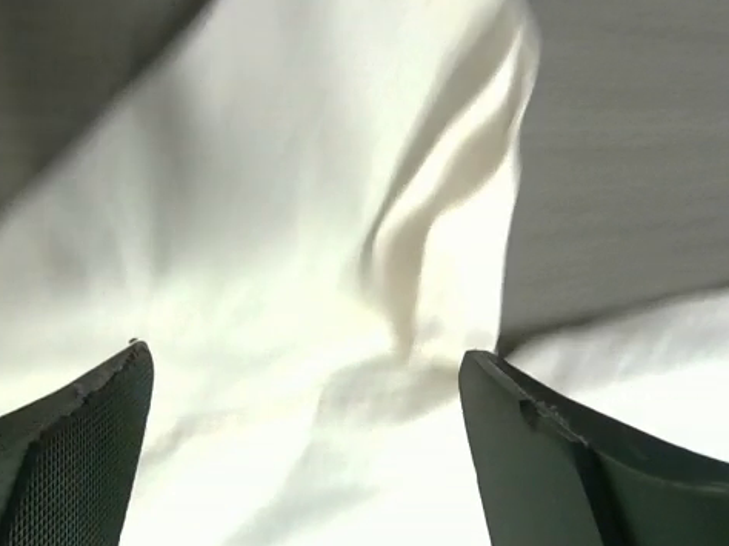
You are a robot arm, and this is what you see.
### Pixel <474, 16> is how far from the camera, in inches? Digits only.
7.1

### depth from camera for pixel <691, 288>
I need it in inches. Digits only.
12.6

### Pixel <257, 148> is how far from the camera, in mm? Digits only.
169

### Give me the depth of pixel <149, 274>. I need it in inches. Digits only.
6.8

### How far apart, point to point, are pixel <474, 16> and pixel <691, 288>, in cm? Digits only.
21.2

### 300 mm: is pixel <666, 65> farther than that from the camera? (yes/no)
no

